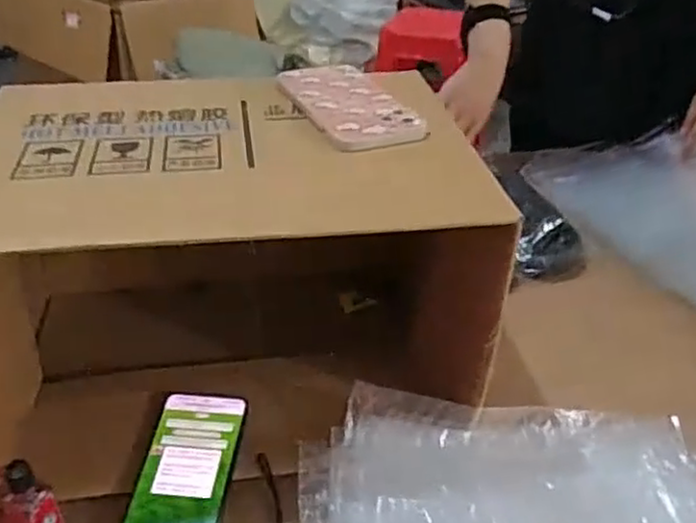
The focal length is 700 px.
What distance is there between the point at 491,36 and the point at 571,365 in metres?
0.470

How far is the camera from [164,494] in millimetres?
560

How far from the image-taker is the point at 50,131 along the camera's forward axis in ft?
1.868

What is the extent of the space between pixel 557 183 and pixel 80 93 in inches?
28.57

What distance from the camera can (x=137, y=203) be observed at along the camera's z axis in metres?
0.490

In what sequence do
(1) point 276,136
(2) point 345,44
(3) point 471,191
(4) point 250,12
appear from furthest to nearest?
(2) point 345,44 → (4) point 250,12 → (1) point 276,136 → (3) point 471,191

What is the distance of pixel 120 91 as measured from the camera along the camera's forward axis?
654 millimetres

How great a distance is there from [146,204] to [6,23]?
7.319ft

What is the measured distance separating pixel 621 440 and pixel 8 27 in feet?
7.839

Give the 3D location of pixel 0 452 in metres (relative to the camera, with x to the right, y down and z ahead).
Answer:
(-0.278, 0.153, 0.559)

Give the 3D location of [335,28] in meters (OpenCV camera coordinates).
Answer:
(-0.053, -0.944, 2.830)

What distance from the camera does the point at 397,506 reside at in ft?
1.810

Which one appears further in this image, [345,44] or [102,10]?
[345,44]

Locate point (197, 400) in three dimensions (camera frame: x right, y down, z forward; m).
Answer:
(-0.134, 0.124, 0.623)

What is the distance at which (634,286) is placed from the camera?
81.2cm

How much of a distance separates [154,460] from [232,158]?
259 mm

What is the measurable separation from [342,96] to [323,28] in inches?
91.87

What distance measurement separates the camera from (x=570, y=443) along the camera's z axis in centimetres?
61.6

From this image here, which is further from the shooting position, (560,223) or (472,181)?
(560,223)

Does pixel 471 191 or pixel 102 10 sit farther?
pixel 102 10

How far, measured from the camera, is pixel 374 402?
0.599 m

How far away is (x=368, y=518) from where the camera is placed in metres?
0.545

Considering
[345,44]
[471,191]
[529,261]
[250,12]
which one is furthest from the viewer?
[345,44]
